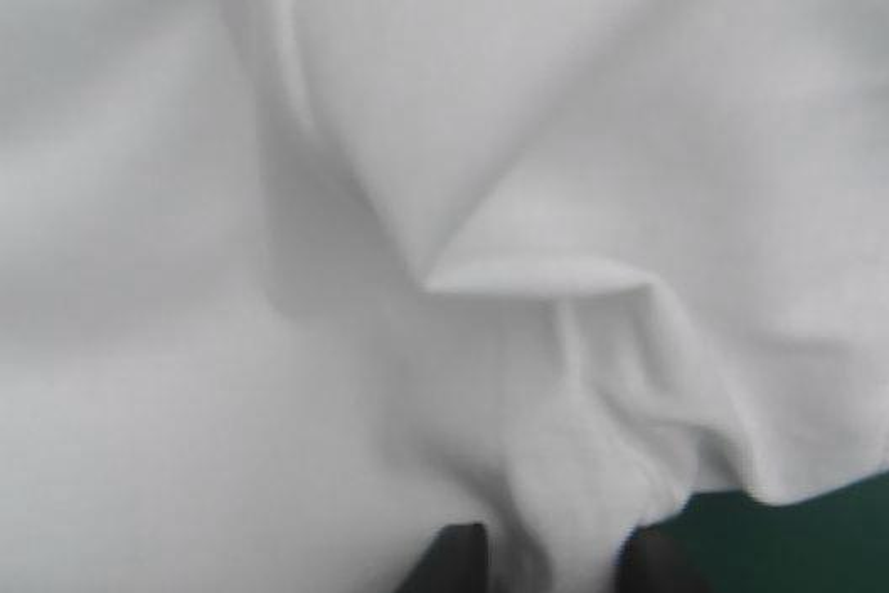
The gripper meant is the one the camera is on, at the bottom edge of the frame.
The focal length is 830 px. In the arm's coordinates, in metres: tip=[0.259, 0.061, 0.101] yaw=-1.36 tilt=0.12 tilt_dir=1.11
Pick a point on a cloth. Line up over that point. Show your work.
Cloth: at (566, 320)
Spot straight below the gripper: (547, 574)
Error right in the image ≈ 0.001 m
Error up in the image ≈ 0.038 m
Image right, in the arm's axes = (cos(yaw), sin(yaw)) = (cos(-1.36), sin(-1.36)) = (0.209, -0.978)
Image up, in the arm's axes = (-sin(yaw), cos(yaw)) = (0.978, 0.209)
Move = error right · image right + error up · image up = 0.001 · (0.209, -0.978) + 0.038 · (0.978, 0.209) = (0.037, 0.007) m
Goal = tip + move = (0.259, 0.061) + (0.037, 0.007) = (0.296, 0.068) m
Length of the move = √(0.037² + 0.007²) = 0.038 m
Lined up to begin with (within 0.02 m)? 0.038 ≥ 0.02, so no
